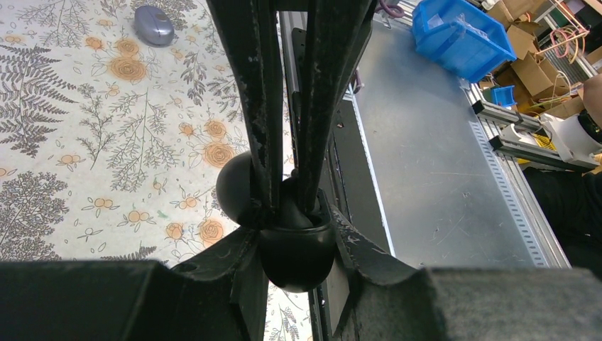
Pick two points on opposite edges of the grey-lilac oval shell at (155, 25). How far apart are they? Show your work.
True size ≈ 5.2 cm
Opposite edges: (134, 25), (172, 25)
Size in pixels = 172 − 134 = 38 px
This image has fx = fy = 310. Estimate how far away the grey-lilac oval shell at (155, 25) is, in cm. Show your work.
Depth = focal length × true size ÷ size in pixels = 310 × 5.2 ÷ 38 = 42.4 cm
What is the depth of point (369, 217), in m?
0.45
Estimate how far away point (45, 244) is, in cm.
28.1
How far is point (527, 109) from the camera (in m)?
2.87
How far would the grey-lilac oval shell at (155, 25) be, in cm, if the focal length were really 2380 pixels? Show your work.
Depth = focal length × true size ÷ size in pixels = 2380 × 5.2 ÷ 38 = 325.7 cm
